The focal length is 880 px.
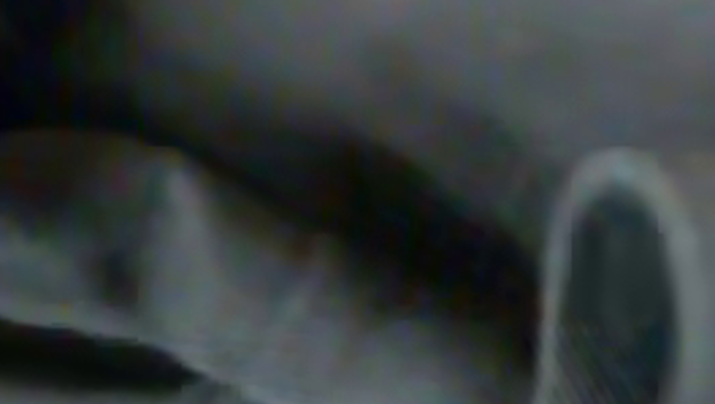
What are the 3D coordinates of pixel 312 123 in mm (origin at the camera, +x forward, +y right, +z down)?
(129, -7, -11)

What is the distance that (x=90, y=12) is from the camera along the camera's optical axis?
130 mm

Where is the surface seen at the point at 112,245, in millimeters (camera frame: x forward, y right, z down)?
(110, -31, 6)

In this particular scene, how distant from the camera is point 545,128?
0.121 metres

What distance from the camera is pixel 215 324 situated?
112mm

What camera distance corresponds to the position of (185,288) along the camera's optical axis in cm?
11.1

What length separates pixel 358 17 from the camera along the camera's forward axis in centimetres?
12.2

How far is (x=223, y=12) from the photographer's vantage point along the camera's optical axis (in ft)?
0.416

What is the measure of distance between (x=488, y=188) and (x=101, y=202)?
0.053m

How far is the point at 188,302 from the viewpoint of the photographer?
0.111 meters

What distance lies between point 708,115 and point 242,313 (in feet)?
0.211

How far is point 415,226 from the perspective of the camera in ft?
0.416

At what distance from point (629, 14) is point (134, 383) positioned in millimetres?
88

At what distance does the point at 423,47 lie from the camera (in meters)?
0.122

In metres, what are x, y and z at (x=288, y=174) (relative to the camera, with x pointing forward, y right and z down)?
(0.130, -0.010, -0.004)

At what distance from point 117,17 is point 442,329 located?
0.215 ft
